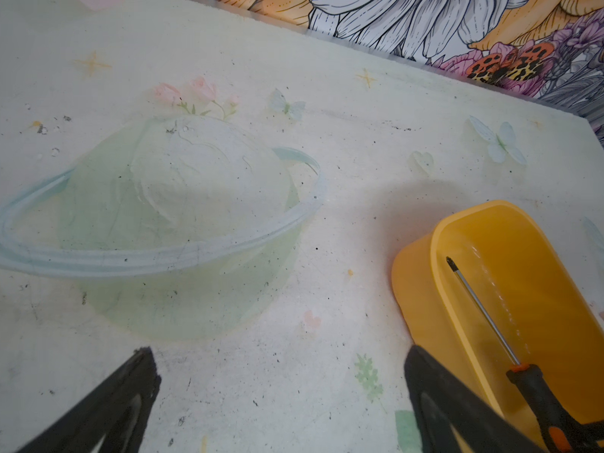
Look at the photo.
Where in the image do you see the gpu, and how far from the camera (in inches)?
Not in frame
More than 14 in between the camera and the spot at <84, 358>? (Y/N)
N
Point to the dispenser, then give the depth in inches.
Not in this picture
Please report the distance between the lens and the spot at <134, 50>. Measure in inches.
9.9
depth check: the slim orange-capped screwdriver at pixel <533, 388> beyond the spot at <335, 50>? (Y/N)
N
